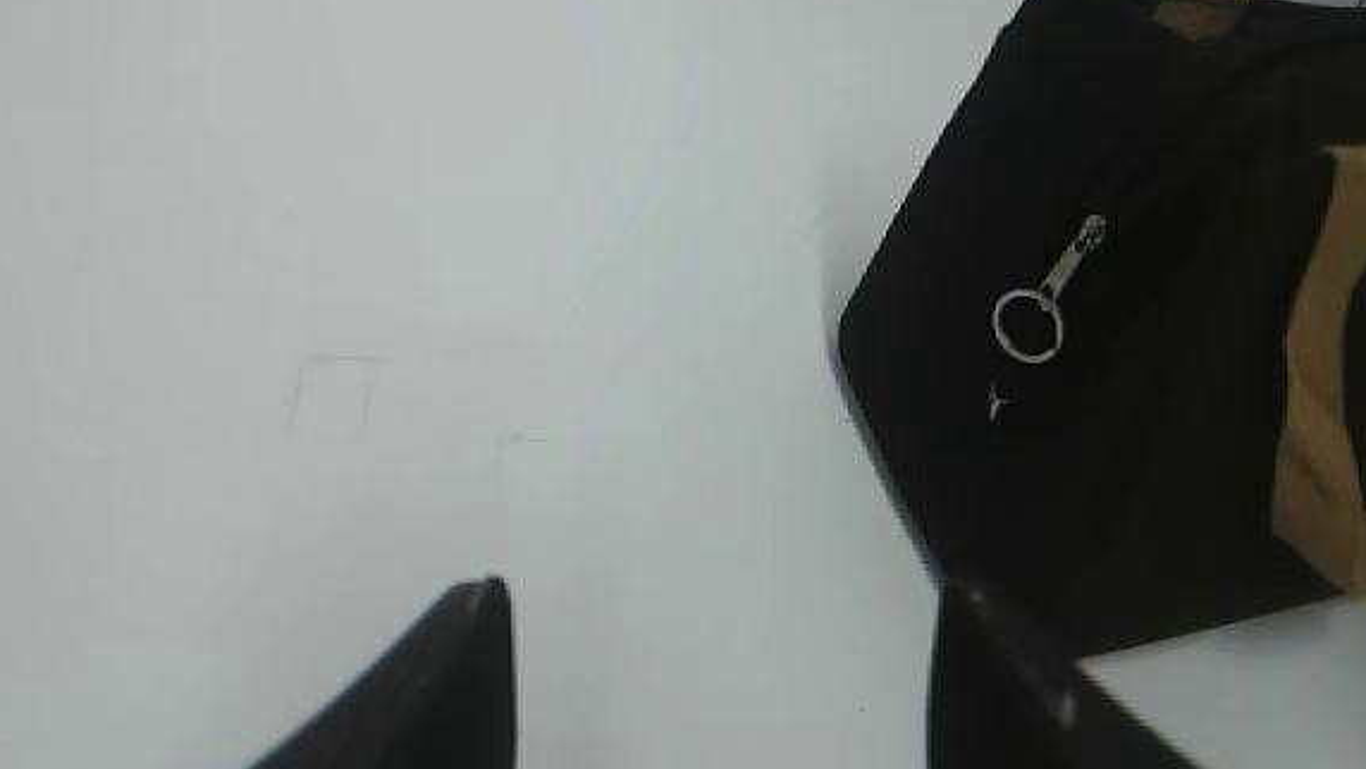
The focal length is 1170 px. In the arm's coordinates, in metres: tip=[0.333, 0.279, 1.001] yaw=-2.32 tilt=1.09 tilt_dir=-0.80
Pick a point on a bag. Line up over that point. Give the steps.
Bag: pixel (1130, 390)
Where the gripper would land: below the picture
Offset right in the picture ≈ 0.129 m
Offset up in the picture ≈ 0.155 m
Picture right, in the arm's axes = (cos(yaw), sin(yaw)) = (cos(-2.32), sin(-2.32)) = (-0.681, -0.732)
Picture up, in the arm's axes = (-sin(yaw), cos(yaw)) = (0.732, -0.681)
Move = offset right · picture right + offset up · picture up = 0.129 · (-0.681, -0.732) + 0.155 · (0.732, -0.681) = (0.026, -0.200) m
Goal = tip + move = (0.333, 0.279) + (0.026, -0.200) = (0.359, 0.079) m
Length of the move = √(0.026² + (-0.200)²) = 0.202 m
Already lined up (within 0.02 m)? 0.202 ≥ 0.02, so no
